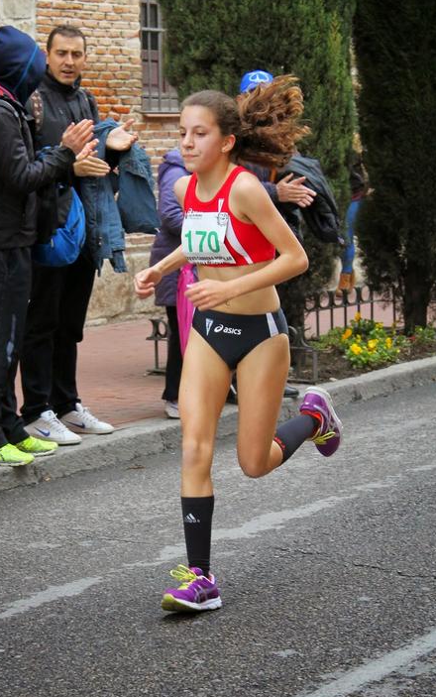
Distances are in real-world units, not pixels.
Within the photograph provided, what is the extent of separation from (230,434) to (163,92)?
7.25m

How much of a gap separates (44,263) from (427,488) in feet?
7.69

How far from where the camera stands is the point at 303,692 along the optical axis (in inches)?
179

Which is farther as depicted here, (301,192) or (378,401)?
(378,401)

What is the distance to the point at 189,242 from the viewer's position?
563 cm

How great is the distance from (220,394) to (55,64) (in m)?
3.33

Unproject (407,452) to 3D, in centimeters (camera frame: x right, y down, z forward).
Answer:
(106, 58, 836)

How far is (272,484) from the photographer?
25.1 ft

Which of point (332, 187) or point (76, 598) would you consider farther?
point (332, 187)

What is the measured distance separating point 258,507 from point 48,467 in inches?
53.3

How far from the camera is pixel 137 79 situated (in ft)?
49.3

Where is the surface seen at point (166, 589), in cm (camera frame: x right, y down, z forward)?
(-19, 92, 571)

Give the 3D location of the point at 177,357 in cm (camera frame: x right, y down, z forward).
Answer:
(-25, 5, 920)

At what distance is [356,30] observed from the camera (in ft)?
40.4

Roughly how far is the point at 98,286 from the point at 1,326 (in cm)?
673

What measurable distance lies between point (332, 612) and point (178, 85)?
19.9 feet

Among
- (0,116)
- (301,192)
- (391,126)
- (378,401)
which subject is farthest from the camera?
(391,126)

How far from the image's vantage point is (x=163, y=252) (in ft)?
29.7

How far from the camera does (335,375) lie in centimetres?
1088

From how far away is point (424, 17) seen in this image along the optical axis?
12.0 meters

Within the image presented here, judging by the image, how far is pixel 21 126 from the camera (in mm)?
7576

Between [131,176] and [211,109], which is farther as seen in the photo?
[131,176]

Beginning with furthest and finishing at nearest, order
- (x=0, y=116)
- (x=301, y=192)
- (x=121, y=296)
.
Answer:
(x=121, y=296)
(x=301, y=192)
(x=0, y=116)
